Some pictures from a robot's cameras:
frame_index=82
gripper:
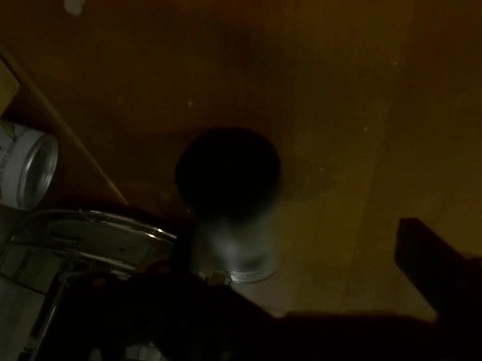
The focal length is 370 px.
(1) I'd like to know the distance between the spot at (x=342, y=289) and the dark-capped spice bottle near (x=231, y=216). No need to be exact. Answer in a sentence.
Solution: The direct distance between the spot at (x=342, y=289) and the dark-capped spice bottle near (x=231, y=216) works out to 20 centimeters.
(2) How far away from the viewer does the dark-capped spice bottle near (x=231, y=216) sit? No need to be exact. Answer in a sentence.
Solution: The depth of the dark-capped spice bottle near (x=231, y=216) is 15 centimeters.
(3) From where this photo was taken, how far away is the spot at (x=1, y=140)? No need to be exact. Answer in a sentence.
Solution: Along the camera's viewing axis, the spot at (x=1, y=140) is 17 centimeters out.
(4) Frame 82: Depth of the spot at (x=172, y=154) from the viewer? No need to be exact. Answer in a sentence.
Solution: From where the picture was taken, the spot at (x=172, y=154) is about 19 centimeters away.
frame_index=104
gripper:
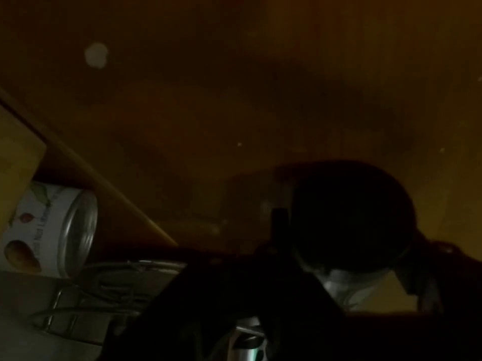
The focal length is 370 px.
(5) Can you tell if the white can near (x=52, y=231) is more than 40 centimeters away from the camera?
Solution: no
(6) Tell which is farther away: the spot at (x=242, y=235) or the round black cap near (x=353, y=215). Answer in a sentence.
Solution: As for the spot at (x=242, y=235) and the round black cap near (x=353, y=215), the farther away is the spot at (x=242, y=235).
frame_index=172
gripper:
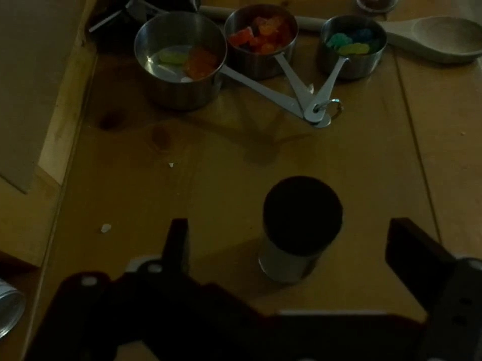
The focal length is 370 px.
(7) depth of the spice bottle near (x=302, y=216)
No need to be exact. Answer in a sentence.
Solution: From the lens, the spice bottle near (x=302, y=216) is about 19 centimeters away.
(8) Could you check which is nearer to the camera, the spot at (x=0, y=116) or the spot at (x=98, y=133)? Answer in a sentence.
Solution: Of the spot at (x=0, y=116) and the spot at (x=98, y=133), the lower depth value goes to the spot at (x=0, y=116).
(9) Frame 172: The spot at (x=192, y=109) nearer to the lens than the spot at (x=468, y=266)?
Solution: no
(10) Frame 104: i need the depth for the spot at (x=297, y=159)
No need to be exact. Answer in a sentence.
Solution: The distance from the camera to the spot at (x=297, y=159) is 14 centimeters.
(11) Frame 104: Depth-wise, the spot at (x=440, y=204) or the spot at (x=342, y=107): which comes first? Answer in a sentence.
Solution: Of the spot at (x=440, y=204) and the spot at (x=342, y=107), the shallower in depth is the spot at (x=342, y=107).
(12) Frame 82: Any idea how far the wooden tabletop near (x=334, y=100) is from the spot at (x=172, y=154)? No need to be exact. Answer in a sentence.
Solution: distance from the wooden tabletop near (x=334, y=100) to the spot at (x=172, y=154) is roughly 9 centimeters
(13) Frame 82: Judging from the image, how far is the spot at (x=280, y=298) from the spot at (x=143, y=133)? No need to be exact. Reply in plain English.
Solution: Straight-line distance, the spot at (x=280, y=298) to the spot at (x=143, y=133): 25 centimeters.
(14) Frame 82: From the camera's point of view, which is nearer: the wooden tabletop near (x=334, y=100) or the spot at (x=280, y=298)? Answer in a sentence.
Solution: Weighing the wooden tabletop near (x=334, y=100) against the spot at (x=280, y=298) for camera distance, the nearer is the wooden tabletop near (x=334, y=100).
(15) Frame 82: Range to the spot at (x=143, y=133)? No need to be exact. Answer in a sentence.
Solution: The camera is separated from the spot at (x=143, y=133) by 18 centimeters.
